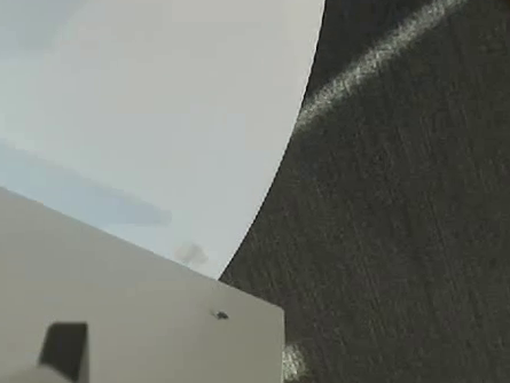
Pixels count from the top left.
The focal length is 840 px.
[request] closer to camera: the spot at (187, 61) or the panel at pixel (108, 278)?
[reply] panel at pixel (108, 278)
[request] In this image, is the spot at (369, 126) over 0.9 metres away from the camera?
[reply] Yes
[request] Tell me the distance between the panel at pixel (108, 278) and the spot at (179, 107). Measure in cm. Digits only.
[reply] 23.7
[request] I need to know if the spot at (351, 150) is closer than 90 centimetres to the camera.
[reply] No
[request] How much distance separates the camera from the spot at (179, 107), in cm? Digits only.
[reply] 59.0
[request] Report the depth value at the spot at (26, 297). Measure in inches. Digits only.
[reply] 13.0
